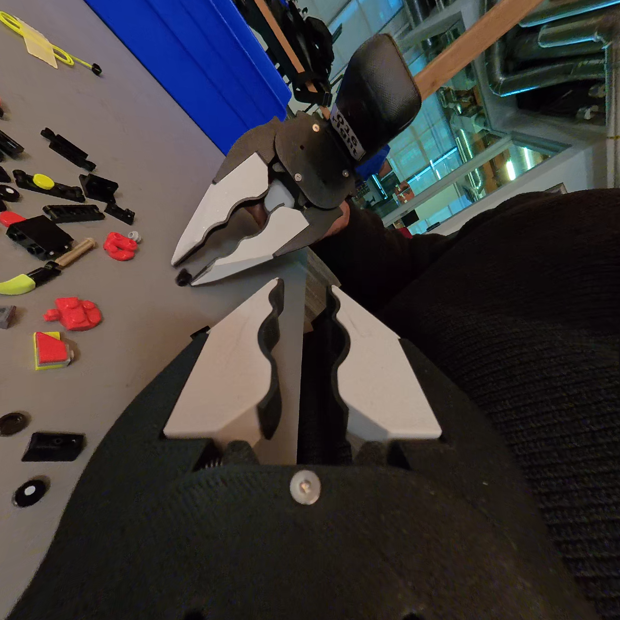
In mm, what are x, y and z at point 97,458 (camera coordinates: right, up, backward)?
(-49, -34, -60)

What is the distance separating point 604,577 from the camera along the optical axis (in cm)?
11.4

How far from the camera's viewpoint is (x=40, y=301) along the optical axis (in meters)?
0.12

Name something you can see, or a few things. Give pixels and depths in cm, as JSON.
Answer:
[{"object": "dark knitted sleeve", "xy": [503, 335], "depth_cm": 19.0}, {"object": "blue bin", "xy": [188, 50], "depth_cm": 28.5}]

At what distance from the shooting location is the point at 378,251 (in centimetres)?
36.1

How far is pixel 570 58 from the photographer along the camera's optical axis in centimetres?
234.1

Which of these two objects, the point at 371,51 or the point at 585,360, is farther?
the point at 585,360

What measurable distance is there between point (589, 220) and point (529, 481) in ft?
0.72

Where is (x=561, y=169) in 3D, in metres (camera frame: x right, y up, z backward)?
(2.354, 1.316, -2.439)

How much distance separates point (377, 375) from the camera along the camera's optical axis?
0.08m

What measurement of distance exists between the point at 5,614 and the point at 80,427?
0.176 ft

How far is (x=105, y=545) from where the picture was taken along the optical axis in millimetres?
43

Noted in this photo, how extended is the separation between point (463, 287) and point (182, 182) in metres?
0.29

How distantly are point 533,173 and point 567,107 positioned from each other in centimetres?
86.5

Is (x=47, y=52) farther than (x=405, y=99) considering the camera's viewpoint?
Yes

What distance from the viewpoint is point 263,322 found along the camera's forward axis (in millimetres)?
101

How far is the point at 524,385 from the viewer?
0.16 meters

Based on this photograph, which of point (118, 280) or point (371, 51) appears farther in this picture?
point (118, 280)
